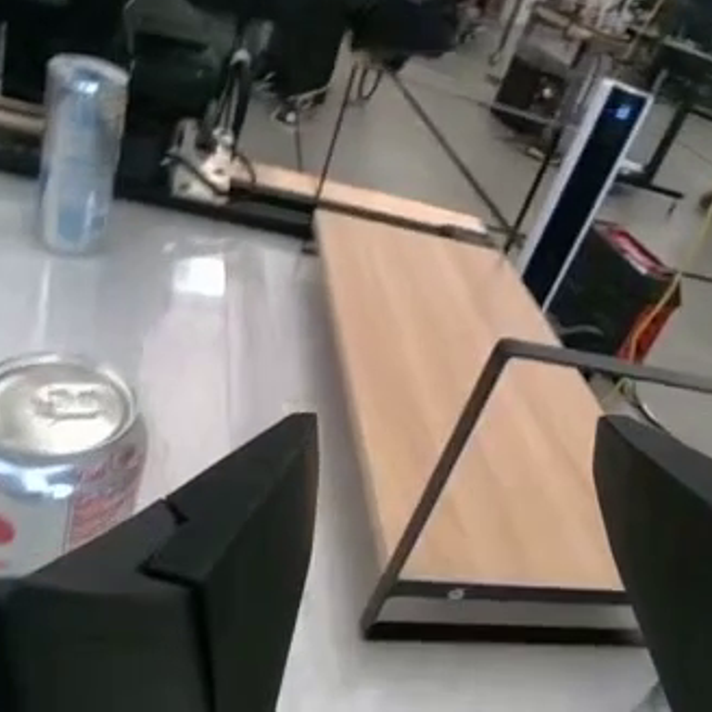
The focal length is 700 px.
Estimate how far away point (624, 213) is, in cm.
404.2
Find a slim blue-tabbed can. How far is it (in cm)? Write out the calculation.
Pixel: (85, 94)
Endpoints: (75, 253), (88, 56)
Apparent size = sqrt((88 - 75)^2 + (253 - 56)^2) = 197 px
Physical size ≈ 14.5 cm
Distance = focal length * physical size / apparent size = 700 * 14.5 / 197 = 51.5 cm
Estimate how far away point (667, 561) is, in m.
0.083
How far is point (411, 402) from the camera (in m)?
0.452
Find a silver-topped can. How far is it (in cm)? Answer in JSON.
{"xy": [46, 428], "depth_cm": 23.3}
